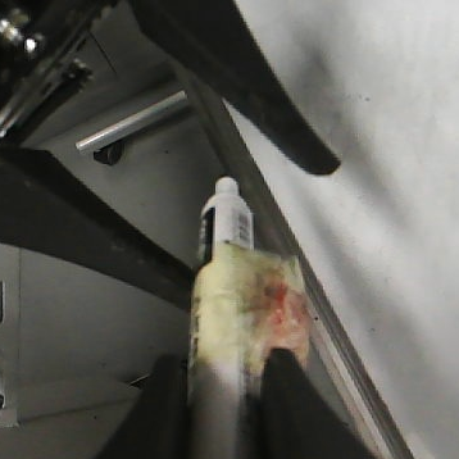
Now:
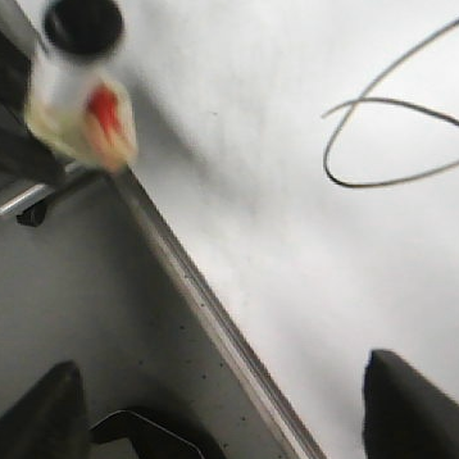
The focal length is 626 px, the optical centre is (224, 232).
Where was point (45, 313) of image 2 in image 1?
hidden
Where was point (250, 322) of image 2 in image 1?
[374, 347]
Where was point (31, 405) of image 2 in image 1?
on the gripper
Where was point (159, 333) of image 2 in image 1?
hidden
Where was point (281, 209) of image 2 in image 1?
[441, 229]
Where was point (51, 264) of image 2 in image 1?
[123, 206]
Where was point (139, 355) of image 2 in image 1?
hidden
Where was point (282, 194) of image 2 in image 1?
[447, 211]
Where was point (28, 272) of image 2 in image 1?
hidden
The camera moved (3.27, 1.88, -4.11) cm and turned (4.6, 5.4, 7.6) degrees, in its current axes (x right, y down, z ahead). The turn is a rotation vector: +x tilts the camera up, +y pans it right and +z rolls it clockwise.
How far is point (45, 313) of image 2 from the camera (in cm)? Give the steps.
Same point in image 1: hidden, so can't triangulate
Depth ≈ 131.4 cm
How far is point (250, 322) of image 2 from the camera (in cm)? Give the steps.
Same point in image 1: (374, 347)
Lens distortion: small
With the camera's turn undone = (374, 347) rotated by (-4.6, -5.4, -7.6) degrees = (332, 380)
Disparity in x = 332 - 250 = 82 px
Pixels from centre = 332 - 224 = 108 px
Depth = (focal length · move right - pixels from centre · move ahead) / disparity = (626 · 3.27 - 108 · (-4.11)) / 82 = (2047.02 - (-443.88)) / 82 = 2490.9 / 82 = 30.4 cm
